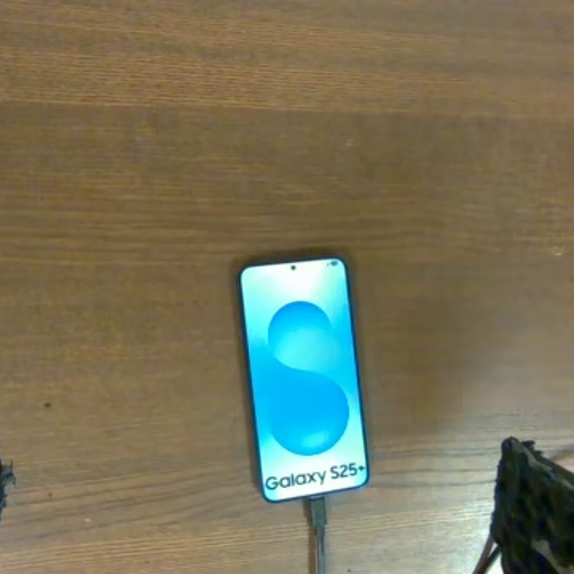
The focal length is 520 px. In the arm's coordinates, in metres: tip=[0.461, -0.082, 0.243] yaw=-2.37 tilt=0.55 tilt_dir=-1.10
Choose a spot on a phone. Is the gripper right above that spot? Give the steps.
Phone: pixel (295, 292)
Going straight down, the gripper lands at: (189, 365)
Gap right in the image ≈ 0.069 m
Gap up in the image ≈ 0.048 m
Image right, in the arm's axes = (cos(yaw), sin(yaw)) = (cos(-2.37), sin(-2.37)) = (-0.717, -0.697)
Image up, in the arm's axes = (-sin(yaw), cos(yaw)) = (0.697, -0.717)
Move = gap right × image right + gap up × image up = 0.069 × (-0.717, -0.697) + 0.048 × (0.697, -0.717) = (-0.016, -0.083) m
New position = tip + move = (0.461, -0.082) + (-0.016, -0.083) = (0.445, -0.165) m
Length of the move = √((-0.016)² + (-0.083)²) = 0.085 m
Lined up (within 0.02 m)? 0.085 ≥ 0.02, so no
